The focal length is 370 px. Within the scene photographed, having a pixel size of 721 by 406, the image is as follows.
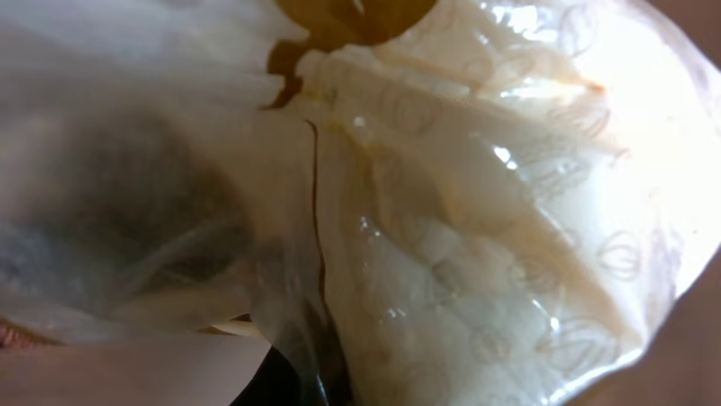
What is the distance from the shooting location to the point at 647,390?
1.579 feet

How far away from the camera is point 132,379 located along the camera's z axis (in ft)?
1.200

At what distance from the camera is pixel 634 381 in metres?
0.477

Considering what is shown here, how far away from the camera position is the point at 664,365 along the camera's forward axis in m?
0.485

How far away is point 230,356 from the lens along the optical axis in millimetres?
381
